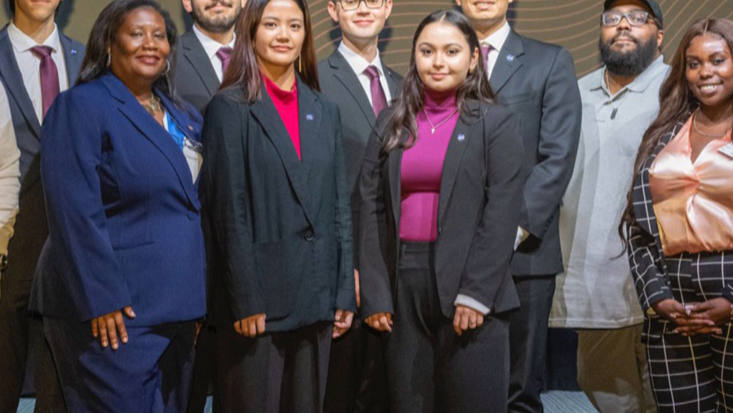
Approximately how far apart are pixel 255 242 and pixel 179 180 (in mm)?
285

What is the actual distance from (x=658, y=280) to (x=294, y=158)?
1.13 meters

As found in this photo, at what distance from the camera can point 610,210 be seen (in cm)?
355

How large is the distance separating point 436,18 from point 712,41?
840 mm

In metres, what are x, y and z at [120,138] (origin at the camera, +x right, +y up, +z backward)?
(-0.67, 0.19, -2.77)

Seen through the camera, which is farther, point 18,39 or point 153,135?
point 18,39

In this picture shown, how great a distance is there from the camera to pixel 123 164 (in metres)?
2.77

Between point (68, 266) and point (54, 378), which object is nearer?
point (68, 266)

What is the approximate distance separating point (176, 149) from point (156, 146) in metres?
0.07

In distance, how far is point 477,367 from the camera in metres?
3.02

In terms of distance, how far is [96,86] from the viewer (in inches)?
111

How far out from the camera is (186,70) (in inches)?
145

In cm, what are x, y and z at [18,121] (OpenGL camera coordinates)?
(-123, 30, -357)

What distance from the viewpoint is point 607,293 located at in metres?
3.53

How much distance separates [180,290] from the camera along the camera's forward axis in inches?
111

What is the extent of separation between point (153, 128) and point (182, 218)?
26 cm

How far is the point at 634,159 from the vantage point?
11.5 feet

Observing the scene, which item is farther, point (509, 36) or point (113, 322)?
point (509, 36)

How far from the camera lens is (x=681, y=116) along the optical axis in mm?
3091

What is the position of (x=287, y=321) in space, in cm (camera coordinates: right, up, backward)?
(-22, -33, -290)

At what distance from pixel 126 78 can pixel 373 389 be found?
4.31 ft
